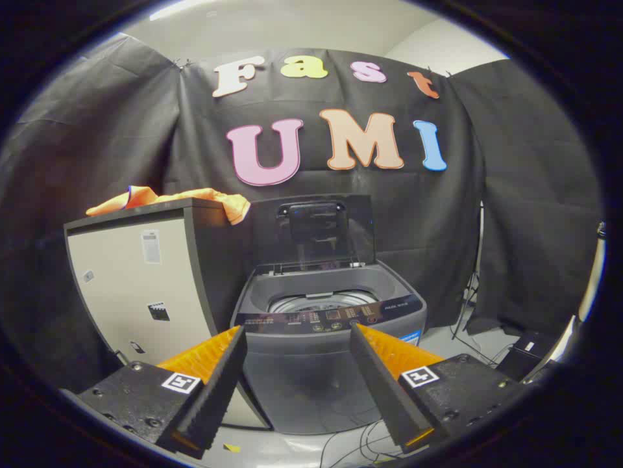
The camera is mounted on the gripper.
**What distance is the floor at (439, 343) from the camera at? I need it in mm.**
978 millimeters

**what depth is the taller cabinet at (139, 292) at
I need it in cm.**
28.6 centimeters

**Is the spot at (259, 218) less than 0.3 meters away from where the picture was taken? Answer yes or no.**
no

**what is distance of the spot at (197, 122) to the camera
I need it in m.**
0.731 meters

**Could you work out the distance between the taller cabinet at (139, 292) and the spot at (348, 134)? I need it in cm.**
87.7 centimeters

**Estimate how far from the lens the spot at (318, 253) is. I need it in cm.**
60.5 centimeters

